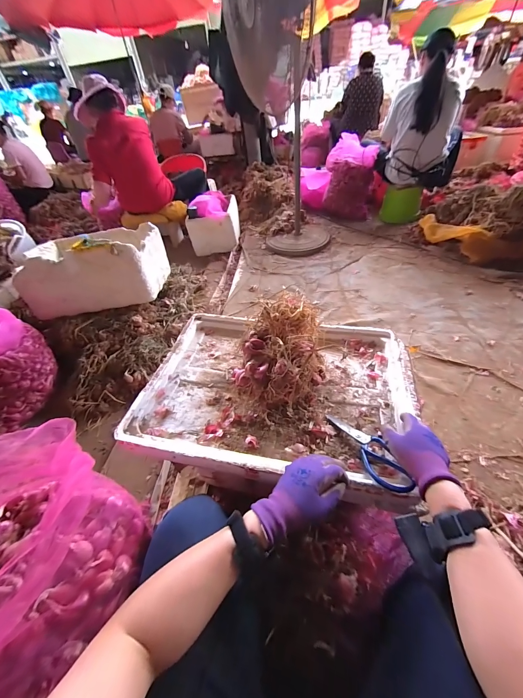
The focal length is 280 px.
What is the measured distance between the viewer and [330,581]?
0.480 meters

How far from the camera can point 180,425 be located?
58.3 cm

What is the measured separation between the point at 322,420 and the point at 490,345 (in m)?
0.963

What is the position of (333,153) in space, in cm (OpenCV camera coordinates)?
(52.2, -142.3, 203.5)

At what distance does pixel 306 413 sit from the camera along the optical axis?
1.907 feet

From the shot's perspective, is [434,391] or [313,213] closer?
[434,391]

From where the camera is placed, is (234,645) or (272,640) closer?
(234,645)

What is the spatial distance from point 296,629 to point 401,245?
1.875 metres

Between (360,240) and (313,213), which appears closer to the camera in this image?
(360,240)

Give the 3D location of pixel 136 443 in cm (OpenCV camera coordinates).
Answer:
(-23.2, 17.5, 51.6)

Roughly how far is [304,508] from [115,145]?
212.9cm

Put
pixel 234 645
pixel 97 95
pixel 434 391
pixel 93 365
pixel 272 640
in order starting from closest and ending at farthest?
pixel 234 645
pixel 272 640
pixel 434 391
pixel 93 365
pixel 97 95

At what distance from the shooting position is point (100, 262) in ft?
3.847

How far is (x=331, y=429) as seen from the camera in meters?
0.555

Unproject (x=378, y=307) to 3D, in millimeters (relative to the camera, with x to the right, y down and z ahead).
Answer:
(564, -199, 1347)

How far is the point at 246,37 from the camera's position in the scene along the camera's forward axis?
128.5cm

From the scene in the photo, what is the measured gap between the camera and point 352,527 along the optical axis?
0.577 metres

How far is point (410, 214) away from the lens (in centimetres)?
191.5

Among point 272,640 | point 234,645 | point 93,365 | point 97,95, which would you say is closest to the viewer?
point 234,645

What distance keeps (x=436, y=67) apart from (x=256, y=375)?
2027 millimetres

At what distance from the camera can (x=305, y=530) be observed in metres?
0.536

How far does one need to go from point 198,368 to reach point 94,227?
235.4 centimetres

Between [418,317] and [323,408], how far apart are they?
0.935 metres
